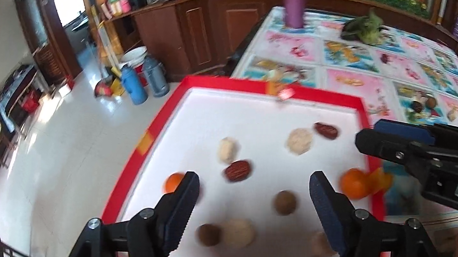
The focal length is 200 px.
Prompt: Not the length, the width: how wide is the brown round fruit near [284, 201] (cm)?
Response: 2.1cm

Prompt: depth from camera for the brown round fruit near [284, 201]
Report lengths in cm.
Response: 16.0cm

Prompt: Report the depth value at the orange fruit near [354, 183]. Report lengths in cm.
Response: 15.8cm

